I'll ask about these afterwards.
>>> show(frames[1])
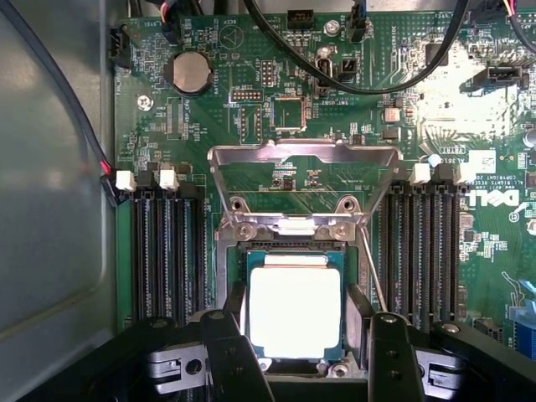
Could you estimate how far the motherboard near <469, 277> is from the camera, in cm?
around 16.6 centimeters
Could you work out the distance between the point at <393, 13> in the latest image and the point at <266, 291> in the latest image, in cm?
around 15.1 centimeters
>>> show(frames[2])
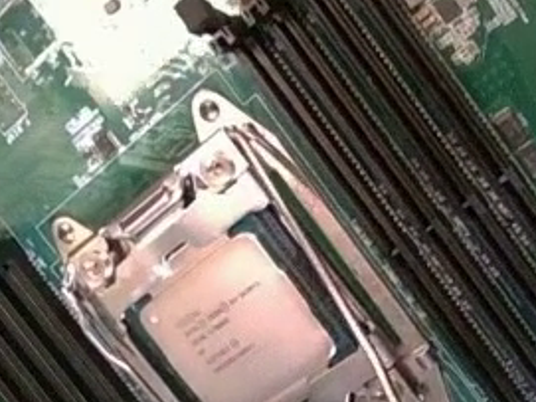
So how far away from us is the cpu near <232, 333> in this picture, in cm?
around 20.1 centimeters
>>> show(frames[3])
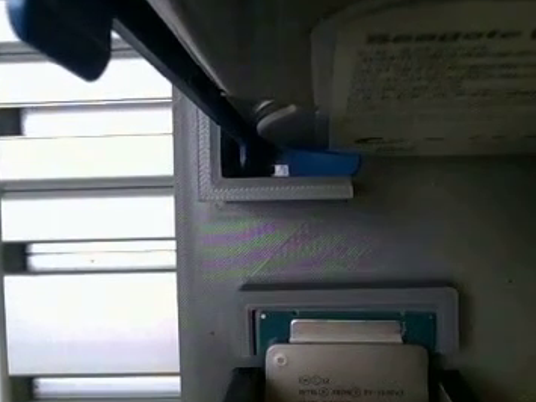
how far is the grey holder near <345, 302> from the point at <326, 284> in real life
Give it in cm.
around 1.0 centimeters
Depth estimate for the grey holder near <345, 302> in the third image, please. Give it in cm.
around 14.8 centimeters
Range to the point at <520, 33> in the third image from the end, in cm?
around 14.9 centimeters
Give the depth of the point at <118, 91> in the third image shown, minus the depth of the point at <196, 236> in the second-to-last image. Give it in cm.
-2.8 centimeters
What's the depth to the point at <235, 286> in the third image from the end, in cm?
around 14.8 centimeters
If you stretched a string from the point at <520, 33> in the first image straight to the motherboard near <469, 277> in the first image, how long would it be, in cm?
around 11.7 centimeters
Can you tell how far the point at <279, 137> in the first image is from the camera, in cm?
around 16.7 centimeters
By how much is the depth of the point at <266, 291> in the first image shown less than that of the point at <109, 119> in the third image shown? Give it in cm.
2.4 centimeters
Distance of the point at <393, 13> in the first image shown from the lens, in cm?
around 16.4 centimeters
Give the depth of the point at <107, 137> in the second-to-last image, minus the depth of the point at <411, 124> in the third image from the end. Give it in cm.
4.5 centimeters
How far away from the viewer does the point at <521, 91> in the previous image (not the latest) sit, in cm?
around 16.9 centimeters
